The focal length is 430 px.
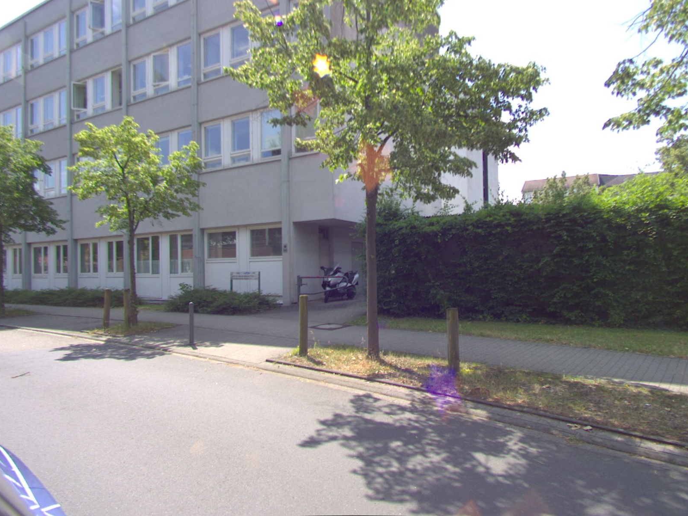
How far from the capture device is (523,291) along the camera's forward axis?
9975 mm

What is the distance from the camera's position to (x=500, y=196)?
1037cm

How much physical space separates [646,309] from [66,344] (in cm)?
1207

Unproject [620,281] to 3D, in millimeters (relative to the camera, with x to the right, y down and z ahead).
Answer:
(5923, 485, 9025)

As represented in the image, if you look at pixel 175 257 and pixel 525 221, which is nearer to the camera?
pixel 525 221

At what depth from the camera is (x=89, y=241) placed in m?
22.0

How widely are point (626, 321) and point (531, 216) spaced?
9.42 feet

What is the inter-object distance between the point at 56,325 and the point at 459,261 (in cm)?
1154

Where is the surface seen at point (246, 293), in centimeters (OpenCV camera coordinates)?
(-372, 133, 1656)

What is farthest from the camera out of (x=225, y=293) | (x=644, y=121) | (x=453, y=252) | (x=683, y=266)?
(x=225, y=293)

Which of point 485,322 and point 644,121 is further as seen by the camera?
point 485,322

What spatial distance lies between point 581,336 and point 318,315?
6725 millimetres

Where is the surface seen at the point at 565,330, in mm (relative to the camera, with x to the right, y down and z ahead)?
(4335, 1386, 8285)

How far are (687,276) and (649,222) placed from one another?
123 cm

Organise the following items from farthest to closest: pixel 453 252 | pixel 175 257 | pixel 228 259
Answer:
pixel 175 257 → pixel 228 259 → pixel 453 252

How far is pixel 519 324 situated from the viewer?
9287mm

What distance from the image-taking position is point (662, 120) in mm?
4341

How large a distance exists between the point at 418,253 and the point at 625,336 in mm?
5264

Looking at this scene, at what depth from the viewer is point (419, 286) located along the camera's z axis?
1114 cm

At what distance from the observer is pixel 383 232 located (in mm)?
11384

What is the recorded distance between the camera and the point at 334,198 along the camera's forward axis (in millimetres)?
14609

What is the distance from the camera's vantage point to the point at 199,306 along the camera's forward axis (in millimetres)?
14085

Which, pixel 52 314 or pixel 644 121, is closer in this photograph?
pixel 644 121
